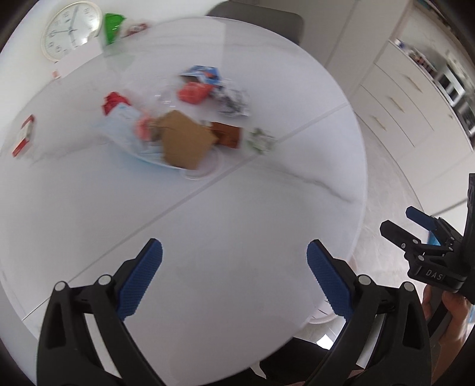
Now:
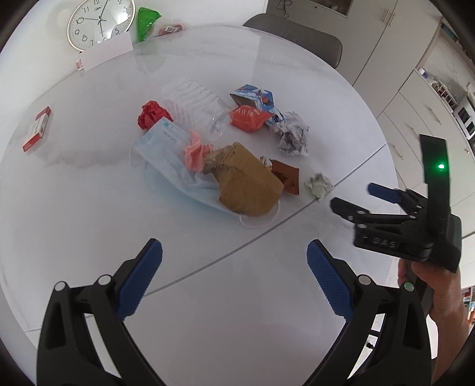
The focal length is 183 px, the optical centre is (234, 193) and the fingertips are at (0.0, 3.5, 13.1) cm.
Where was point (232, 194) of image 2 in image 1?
[170, 151]
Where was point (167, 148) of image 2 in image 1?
[124, 126]
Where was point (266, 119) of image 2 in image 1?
[209, 90]
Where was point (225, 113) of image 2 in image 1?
[176, 92]
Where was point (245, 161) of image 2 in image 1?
[179, 122]
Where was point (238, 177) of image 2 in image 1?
[172, 135]
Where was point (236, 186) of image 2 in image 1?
[172, 143]
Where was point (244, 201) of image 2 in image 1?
[180, 155]
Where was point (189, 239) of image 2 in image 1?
[142, 196]
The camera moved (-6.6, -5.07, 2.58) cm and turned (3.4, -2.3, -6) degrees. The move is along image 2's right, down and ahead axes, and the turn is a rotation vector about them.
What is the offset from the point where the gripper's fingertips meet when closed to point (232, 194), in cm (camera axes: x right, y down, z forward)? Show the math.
Same point in image 1: (170, 151)
Lens distortion: too large to triangulate
Depth by eye ≈ 20.4 cm
Right of the camera = (x - centre x) * depth / focal length = (232 - 234) * 20.4 / 183 = -0.2 cm
Down from the camera = (y - centre y) * depth / focal length = (194 - 193) * 20.4 / 183 = 0.1 cm
Offset = (right, down, depth) - fingertips = (-0.2, 0.1, 20.4) - (0.0, 3.5, 13.1) = (-0.2, -3.4, 7.3) cm
Would the fingertips close on that exact spot? no
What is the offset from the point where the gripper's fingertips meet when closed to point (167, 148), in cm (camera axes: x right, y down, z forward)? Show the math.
Same point in image 1: (124, 126)
Lens distortion: too large to triangulate
Depth by eye ≈ 22.4 cm
Right of the camera ≈ -8.7 cm
Down from the camera ≈ -5.9 cm
Offset = (right, down, depth) - fingertips = (-8.7, -5.9, 22.4) - (0.0, 3.5, 13.1) = (-8.7, -9.4, 9.3) cm
Would the fingertips close on that exact spot? no
